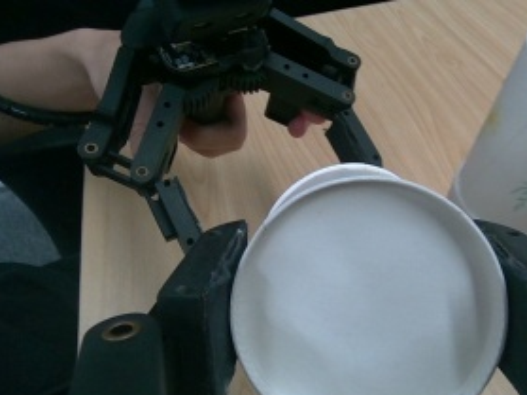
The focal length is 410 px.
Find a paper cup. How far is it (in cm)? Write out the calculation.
Pixel: (369, 293)
Opposite edges: (246, 251), (491, 373)
Apparent size = sqrt((491 - 246)^2 + (373 - 251)^2) = 274 px
Actual size ≈ 5.4 cm
Distance from the camera = focal length * actual size / apparent size = 410 * 5.4 / 274 = 8.1 cm
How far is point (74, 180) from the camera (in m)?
0.462
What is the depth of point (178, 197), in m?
0.179
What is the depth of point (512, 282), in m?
0.081
